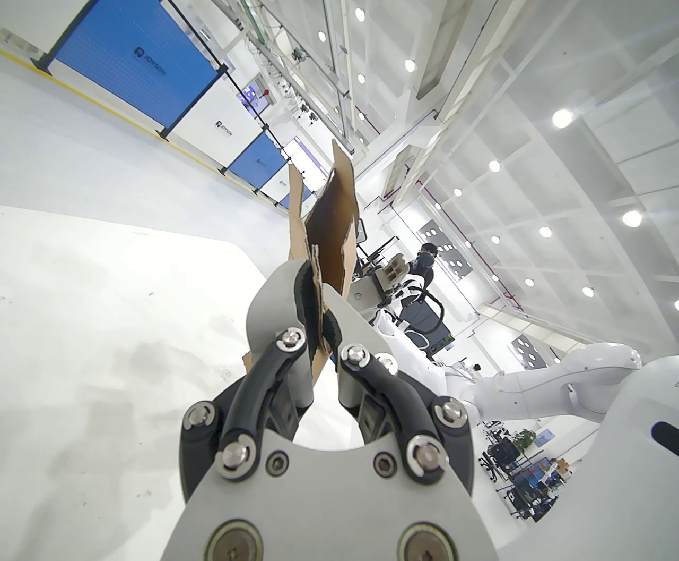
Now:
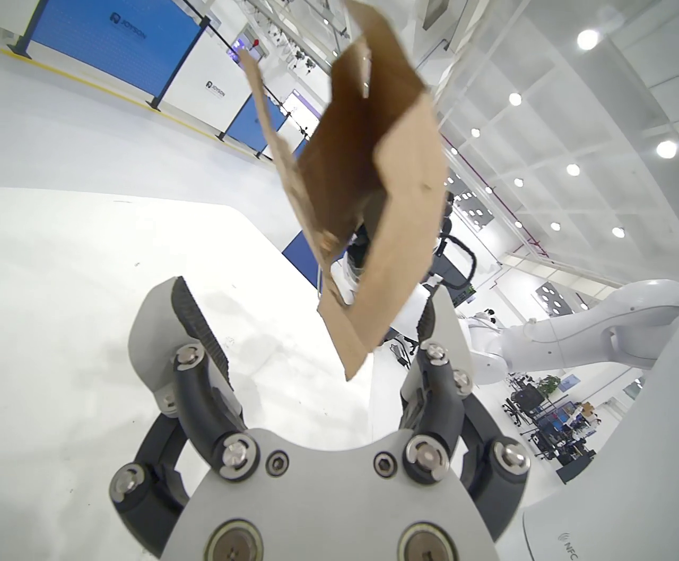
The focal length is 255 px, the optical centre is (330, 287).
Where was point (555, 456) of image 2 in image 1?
[530, 514]
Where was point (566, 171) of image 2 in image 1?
[539, 233]
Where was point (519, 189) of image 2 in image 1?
[496, 246]
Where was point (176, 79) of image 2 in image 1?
[188, 115]
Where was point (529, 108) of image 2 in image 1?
[506, 174]
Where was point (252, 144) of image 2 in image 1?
[252, 181]
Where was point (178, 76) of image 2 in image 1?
[190, 112]
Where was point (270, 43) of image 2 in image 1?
[278, 94]
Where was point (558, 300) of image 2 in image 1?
[533, 353]
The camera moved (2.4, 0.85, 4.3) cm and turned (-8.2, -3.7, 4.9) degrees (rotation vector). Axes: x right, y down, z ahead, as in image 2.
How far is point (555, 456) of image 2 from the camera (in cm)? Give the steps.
Same point in image 1: (530, 514)
Lens distortion: too large to triangulate
Depth ≈ 472.7 cm
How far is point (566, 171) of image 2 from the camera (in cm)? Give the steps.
Same point in image 1: (539, 233)
Lens distortion: too large to triangulate
Depth ≈ 465.0 cm
